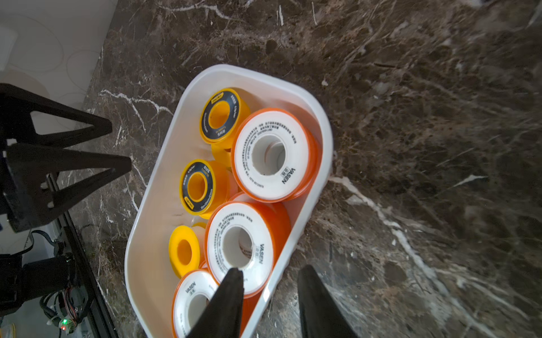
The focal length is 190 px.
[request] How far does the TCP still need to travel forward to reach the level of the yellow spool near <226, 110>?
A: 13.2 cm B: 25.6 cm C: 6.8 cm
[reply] A: 13.2 cm
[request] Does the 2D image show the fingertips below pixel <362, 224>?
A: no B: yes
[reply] B: yes
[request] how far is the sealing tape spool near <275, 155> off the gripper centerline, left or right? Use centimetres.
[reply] 0.3 cm to the right
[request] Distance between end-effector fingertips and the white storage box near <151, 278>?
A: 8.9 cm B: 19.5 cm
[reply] B: 19.5 cm
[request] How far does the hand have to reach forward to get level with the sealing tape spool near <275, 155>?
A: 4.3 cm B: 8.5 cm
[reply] B: 8.5 cm
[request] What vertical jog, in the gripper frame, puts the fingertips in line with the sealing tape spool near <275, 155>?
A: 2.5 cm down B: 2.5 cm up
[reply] B: 2.5 cm up
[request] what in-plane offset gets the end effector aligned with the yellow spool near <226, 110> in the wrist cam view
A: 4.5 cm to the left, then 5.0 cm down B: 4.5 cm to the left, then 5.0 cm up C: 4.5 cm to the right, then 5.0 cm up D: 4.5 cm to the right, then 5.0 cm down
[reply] B: 4.5 cm to the left, then 5.0 cm up
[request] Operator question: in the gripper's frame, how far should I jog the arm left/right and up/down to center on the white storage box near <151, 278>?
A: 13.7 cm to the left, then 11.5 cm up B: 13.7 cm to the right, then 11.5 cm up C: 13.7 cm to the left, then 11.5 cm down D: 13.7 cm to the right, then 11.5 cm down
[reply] C: 13.7 cm to the left, then 11.5 cm down
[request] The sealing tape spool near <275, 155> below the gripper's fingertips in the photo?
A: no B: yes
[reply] A: no
